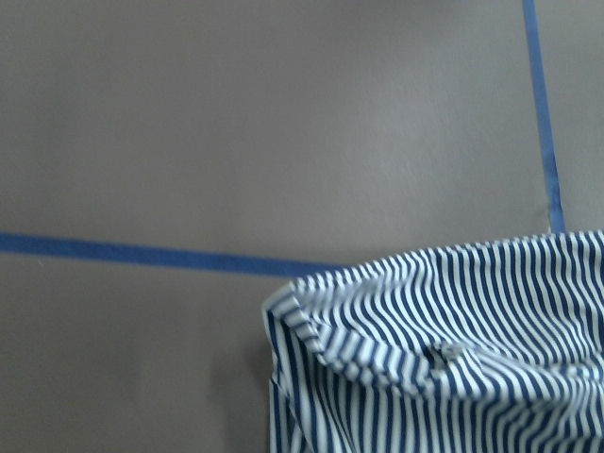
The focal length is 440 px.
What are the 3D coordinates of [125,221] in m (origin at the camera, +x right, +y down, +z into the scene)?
(-0.091, -0.004, 0.226)

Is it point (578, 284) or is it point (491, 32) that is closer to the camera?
point (578, 284)

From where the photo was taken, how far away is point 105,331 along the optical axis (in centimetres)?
20.9

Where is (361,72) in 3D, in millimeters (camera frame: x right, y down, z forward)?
(37, -99, 276)

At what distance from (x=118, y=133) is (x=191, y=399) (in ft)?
0.473

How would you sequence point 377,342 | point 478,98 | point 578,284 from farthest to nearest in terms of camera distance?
point 478,98 → point 578,284 → point 377,342

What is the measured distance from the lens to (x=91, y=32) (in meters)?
0.252

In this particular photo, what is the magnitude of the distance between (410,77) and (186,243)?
0.574ft

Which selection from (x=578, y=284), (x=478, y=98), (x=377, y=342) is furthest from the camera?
(x=478, y=98)

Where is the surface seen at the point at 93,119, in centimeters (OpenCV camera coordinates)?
(-11.3, -6.0, 23.8)

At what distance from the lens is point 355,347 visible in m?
0.210

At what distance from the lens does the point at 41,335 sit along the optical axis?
0.204 meters

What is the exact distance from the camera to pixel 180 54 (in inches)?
10.18

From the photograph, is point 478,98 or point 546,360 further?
point 478,98

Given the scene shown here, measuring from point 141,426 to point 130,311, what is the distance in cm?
5.3

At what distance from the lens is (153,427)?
20.2 centimetres

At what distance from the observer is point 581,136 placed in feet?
0.961

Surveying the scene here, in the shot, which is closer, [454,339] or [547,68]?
[454,339]

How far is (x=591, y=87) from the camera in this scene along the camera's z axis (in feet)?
1.007

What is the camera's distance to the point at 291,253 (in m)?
0.235

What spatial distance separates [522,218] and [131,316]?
0.228 meters

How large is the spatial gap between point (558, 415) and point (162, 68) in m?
0.283

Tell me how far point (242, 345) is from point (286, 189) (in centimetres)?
8.8
